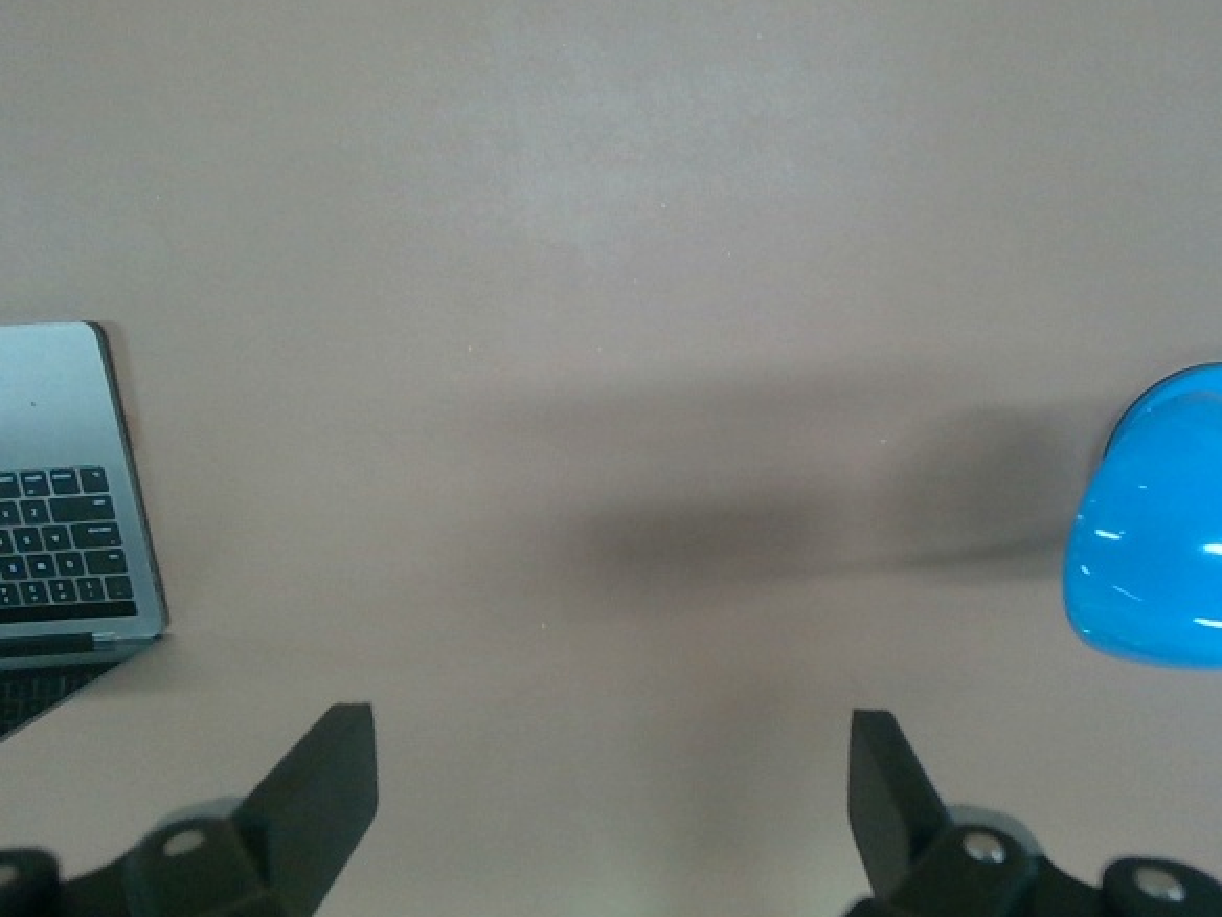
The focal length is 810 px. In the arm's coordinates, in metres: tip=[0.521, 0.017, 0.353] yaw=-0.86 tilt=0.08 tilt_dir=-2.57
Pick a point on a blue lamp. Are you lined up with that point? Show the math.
Blue lamp: at (1202, 560)
Where the gripper would land: (658, 417)
Offset right in the image ≈ 0.204 m
Offset up in the image ≈ -0.015 m
Image right, in the arm's axes = (cos(yaw), sin(yaw)) = (cos(-0.86), sin(-0.86)) = (0.652, -0.758)
Image up, in the arm's axes = (-sin(yaw), cos(yaw)) = (0.758, 0.652)
Move = offset right * image right + offset up * image up = 0.204 * (0.652, -0.758) + (-0.015) * (0.758, 0.652) = (0.122, -0.164) m
Goal = tip + move = (0.521, 0.017) + (0.122, -0.164) = (0.643, -0.147) m
Distance to move = sqrt(0.122^2 + (-0.164)^2) = 0.204 m
Lined up (within 0.02 m)? 0.204 >= 0.02, so no
